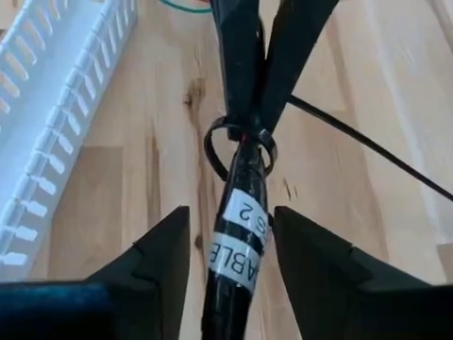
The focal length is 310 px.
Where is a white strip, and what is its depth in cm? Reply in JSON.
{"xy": [233, 256], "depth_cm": 7.4}
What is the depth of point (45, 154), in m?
0.170
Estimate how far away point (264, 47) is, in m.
0.096
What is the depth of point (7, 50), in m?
0.187
